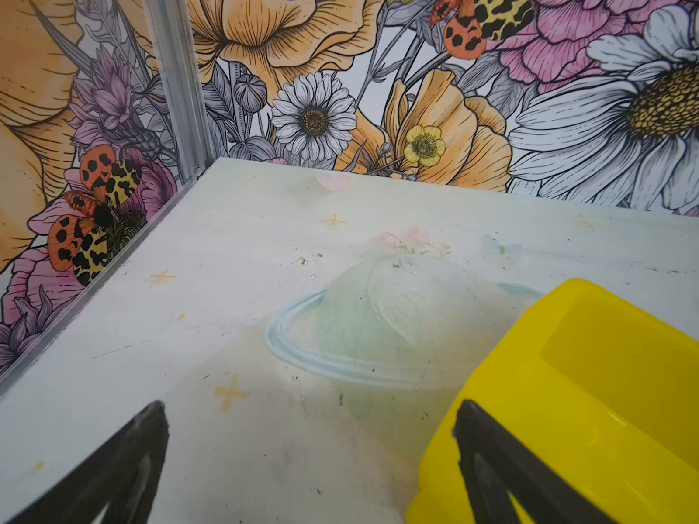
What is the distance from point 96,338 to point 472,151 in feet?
1.608

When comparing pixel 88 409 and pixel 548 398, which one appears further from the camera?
pixel 548 398

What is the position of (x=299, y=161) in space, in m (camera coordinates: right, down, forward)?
(-0.084, -0.156, 0.474)

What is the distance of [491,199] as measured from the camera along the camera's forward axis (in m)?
0.442

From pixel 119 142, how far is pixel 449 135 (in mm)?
431

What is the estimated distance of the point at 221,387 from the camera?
0.212m

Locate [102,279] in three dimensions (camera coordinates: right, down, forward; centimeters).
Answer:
(-28.2, 1.9, 30.5)

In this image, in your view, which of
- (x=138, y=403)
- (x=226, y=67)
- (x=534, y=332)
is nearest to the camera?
(x=534, y=332)

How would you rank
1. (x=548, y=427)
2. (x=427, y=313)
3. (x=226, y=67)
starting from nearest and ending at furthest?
(x=548, y=427)
(x=427, y=313)
(x=226, y=67)

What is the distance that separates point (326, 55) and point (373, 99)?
8.4 cm

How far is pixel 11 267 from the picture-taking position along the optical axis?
219 millimetres

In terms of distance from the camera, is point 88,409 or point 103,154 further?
point 103,154

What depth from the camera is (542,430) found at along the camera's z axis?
0.704 ft

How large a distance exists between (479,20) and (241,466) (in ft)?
1.557

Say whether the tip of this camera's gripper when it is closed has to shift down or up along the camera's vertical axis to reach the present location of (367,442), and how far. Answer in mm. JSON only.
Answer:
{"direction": "down", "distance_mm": 63}

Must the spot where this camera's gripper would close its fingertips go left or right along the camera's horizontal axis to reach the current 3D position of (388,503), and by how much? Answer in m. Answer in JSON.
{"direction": "right", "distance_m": 0.033}

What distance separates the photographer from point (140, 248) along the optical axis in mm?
297

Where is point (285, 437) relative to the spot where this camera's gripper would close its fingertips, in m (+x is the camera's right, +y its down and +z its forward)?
(-0.032, 0.060, 0.100)

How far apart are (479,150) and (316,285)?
31.3 centimetres

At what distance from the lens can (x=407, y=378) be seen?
0.236m

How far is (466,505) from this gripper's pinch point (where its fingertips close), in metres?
0.078

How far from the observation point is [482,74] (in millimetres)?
387

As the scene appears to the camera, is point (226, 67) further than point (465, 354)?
Yes

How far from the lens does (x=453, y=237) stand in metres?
0.370

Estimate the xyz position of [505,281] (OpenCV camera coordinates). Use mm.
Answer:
(157, 18, 325)

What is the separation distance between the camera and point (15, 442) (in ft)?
0.554

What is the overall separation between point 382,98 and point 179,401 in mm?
408
